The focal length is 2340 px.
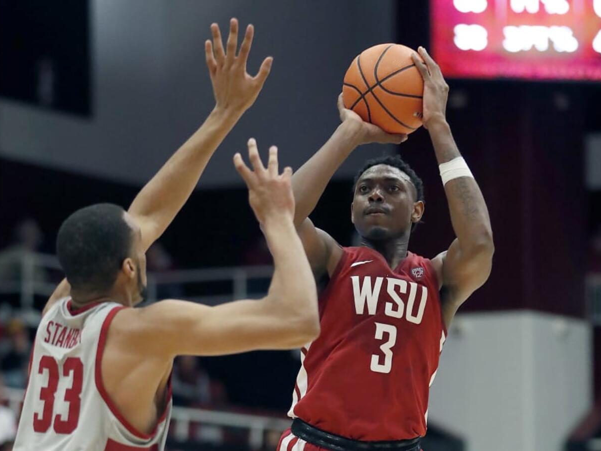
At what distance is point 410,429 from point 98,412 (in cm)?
273

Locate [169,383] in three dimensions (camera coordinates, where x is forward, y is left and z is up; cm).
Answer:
(788, 44, -53)

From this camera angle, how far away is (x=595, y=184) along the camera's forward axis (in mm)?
37778

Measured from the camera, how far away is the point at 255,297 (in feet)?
115

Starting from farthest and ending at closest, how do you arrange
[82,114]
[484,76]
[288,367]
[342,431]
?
[82,114]
[288,367]
[484,76]
[342,431]

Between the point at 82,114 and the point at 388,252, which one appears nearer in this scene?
the point at 388,252

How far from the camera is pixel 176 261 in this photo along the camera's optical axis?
142 ft

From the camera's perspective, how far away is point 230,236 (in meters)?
43.3

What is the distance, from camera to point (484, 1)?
27061mm

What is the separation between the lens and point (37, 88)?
39753 millimetres

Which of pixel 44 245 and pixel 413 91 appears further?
pixel 44 245

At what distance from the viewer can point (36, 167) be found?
129ft

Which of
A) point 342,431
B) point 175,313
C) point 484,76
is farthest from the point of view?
point 484,76

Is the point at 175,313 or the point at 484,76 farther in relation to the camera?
the point at 484,76

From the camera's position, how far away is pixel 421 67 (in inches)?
412

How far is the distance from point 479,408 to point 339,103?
18.9 metres

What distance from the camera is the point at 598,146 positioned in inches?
1463

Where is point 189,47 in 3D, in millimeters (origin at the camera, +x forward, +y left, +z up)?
(40095, 1898, 3038)

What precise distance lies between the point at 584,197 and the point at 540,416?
385cm

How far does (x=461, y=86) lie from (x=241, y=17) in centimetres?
950

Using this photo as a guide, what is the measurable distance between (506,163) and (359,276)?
1930cm

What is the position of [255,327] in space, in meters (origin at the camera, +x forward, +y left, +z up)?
(7.38, 0.14, -0.32)

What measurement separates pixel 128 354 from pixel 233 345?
35cm
